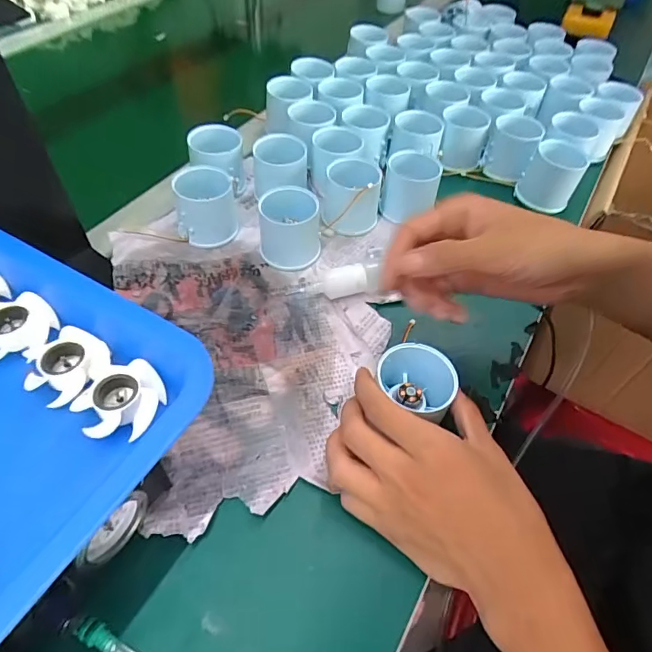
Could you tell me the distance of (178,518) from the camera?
283 millimetres

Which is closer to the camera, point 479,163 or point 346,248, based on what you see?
point 346,248

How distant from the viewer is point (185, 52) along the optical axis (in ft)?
3.563

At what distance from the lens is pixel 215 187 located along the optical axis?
0.417m

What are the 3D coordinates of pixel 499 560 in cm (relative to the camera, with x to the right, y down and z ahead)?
(9.2, 12.5, 25.4)

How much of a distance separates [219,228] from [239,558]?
28.1 cm

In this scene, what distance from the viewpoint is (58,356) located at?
0.859 feet

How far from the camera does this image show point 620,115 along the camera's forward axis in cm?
52.9

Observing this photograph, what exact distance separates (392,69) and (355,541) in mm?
533

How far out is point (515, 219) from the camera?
28.8 cm

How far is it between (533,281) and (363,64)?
42.0cm

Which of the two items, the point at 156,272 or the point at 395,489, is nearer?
the point at 395,489

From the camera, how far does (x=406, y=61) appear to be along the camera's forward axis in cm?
58.9

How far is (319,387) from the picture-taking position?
0.346m

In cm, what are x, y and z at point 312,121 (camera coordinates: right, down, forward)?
(-1.4, -21.0, 48.9)

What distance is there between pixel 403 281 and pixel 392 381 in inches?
3.39

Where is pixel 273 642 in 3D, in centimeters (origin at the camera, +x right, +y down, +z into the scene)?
(-2.9, 17.1, 25.8)

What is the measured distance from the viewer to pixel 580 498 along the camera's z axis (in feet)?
1.474

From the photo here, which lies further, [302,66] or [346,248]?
[302,66]

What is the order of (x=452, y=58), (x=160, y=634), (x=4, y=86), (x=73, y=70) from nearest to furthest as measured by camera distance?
(x=160, y=634) → (x=4, y=86) → (x=452, y=58) → (x=73, y=70)

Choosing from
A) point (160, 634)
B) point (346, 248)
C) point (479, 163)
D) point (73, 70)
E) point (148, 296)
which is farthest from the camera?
point (73, 70)

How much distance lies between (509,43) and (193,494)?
0.680 meters

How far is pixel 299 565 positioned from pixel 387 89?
49.8 cm
